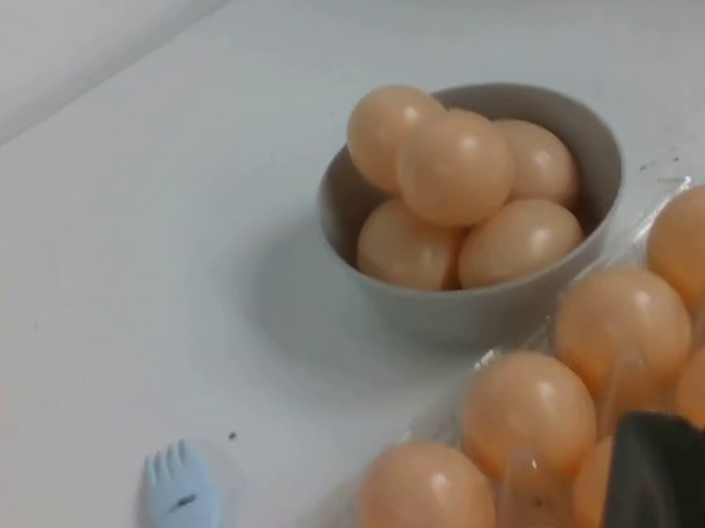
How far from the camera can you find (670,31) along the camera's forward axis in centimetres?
53.0

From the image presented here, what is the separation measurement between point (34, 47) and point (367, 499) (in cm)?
42.9

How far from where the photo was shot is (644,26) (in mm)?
540

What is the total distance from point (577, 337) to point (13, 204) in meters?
0.376

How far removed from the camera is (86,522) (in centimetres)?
41.2

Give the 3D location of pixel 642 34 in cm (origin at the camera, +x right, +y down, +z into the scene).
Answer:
(15.4, -12.2, 53.5)

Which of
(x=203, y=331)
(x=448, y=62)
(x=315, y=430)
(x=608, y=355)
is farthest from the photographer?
(x=448, y=62)

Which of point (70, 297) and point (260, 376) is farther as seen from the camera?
point (70, 297)

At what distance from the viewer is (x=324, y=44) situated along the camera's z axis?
0.619m

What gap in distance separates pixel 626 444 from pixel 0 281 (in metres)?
0.486

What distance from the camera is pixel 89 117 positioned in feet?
2.086

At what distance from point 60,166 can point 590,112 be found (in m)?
0.342

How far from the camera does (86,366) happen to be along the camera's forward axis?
477 millimetres

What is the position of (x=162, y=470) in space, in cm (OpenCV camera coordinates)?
(-7.9, 8.7, 40.9)

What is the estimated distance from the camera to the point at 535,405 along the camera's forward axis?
33.3cm

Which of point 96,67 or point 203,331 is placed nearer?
point 203,331

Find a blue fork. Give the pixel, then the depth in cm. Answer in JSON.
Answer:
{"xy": [187, 507], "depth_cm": 38.6}

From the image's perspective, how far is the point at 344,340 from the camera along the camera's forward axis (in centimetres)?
44.3
